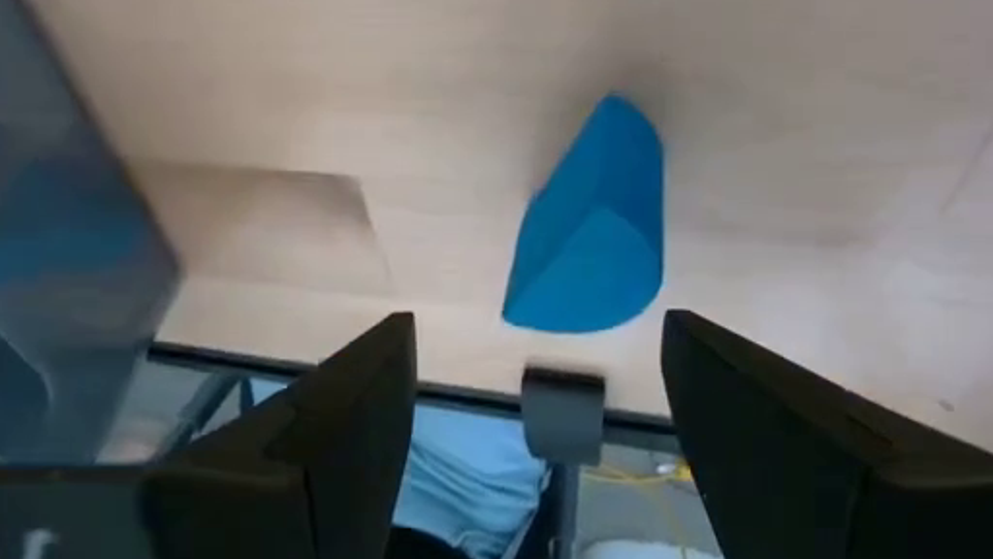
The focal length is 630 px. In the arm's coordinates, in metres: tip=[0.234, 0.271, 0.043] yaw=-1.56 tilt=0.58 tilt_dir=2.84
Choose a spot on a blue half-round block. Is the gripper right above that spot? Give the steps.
Blue half-round block: at (586, 264)
Going straight down, the gripper lands at: (541, 299)
Gap right in the image ≈ 0.007 m
Gap up in the image ≈ 0.010 m
Image right, in the arm's axes = (cos(yaw), sin(yaw)) = (cos(-1.56), sin(-1.56)) = (0.011, -1.000)
Image up, in the arm's axes = (-sin(yaw), cos(yaw)) = (1.000, 0.011)
Move = gap right × image right + gap up × image up = 0.007 × (0.011, -1.000) + 0.010 × (1.000, 0.011) = (0.010, -0.007) m
New position = tip + move = (0.234, 0.271) + (0.010, -0.007) = (0.244, 0.264) m
Length of the move = √(0.010² + (-0.007)²) = 0.012 m
Lined up (within 0.02 m)? 0.012 < 0.02, so yes
